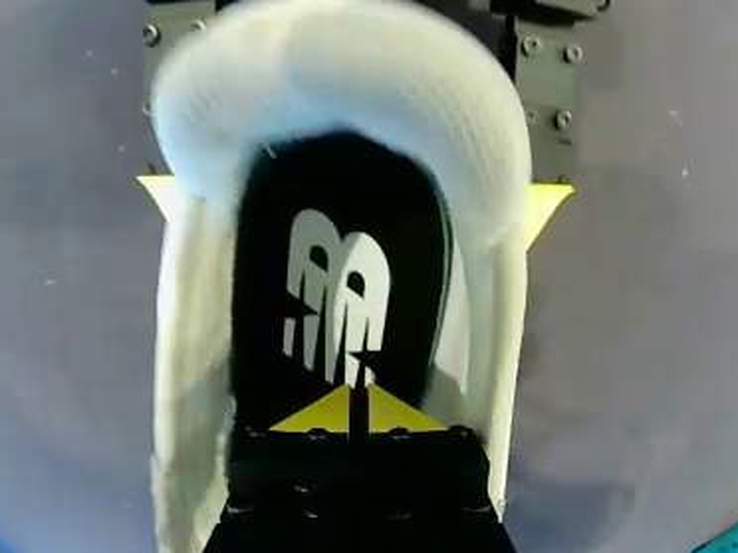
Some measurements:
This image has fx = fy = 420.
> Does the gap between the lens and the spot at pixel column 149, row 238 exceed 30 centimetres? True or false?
False.
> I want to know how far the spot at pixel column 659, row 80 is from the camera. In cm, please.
Approximately 13.9 centimetres.
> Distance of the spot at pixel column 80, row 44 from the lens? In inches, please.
Approximately 5.3 inches.
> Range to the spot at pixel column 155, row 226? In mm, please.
Approximately 153 millimetres.
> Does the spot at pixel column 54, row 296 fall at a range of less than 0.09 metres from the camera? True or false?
False.
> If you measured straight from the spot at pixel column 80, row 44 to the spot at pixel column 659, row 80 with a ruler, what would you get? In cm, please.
Approximately 26.6 centimetres.
